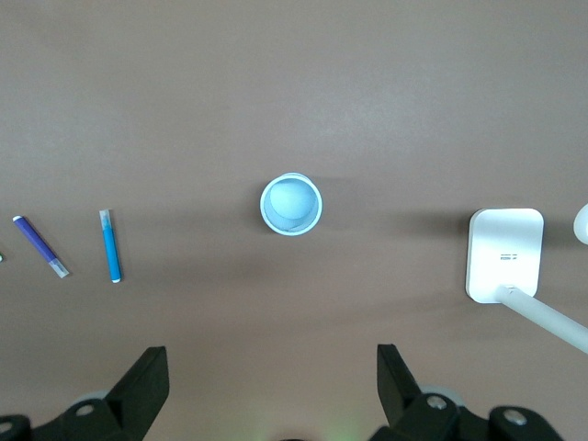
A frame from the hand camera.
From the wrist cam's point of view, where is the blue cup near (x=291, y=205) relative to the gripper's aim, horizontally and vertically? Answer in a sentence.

The offset is 7 millimeters right and 37 millimeters up.

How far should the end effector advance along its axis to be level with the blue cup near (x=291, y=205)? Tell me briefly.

445 millimeters more.

